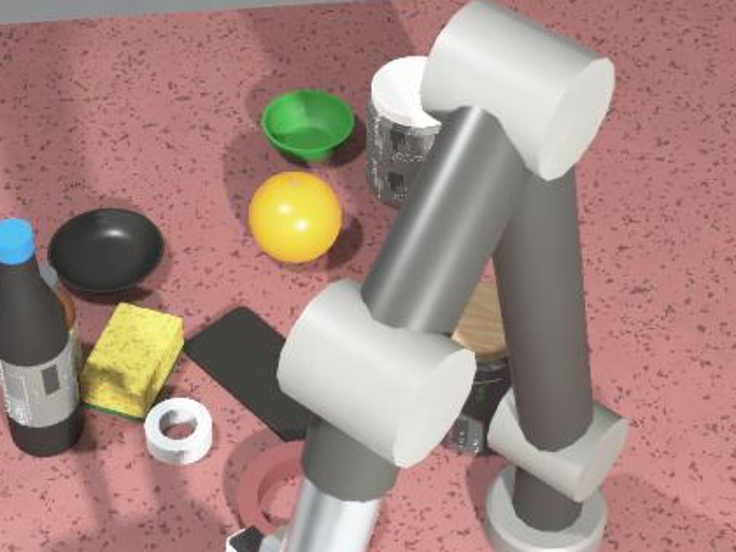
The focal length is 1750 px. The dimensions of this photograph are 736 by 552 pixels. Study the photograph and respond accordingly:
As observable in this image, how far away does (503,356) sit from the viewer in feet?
4.42

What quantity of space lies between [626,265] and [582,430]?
36.3cm

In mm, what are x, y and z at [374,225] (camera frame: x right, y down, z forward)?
(6, -47, 1605)

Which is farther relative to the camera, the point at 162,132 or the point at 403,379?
the point at 162,132

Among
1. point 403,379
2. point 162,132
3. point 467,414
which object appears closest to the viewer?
point 403,379

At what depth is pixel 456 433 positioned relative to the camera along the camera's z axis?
141.0 cm

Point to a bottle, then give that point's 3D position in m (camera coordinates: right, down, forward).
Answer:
[32, 349], at (-0.254, 0.056, 1.323)

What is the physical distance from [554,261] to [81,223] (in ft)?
2.15

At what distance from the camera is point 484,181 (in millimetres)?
902

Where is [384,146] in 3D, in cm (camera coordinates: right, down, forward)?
(1.5, -11.6, 156.7)

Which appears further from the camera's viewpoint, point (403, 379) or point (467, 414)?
point (467, 414)

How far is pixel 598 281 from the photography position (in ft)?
5.13

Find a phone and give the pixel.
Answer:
[249, 368]

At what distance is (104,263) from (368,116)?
271 millimetres

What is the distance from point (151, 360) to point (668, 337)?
0.45 meters

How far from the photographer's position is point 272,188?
1533 mm

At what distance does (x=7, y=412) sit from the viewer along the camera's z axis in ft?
4.59

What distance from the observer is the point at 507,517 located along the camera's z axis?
1.35 m

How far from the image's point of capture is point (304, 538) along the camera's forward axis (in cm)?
97.2

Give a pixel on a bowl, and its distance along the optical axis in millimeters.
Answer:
[106,251], 1571 millimeters
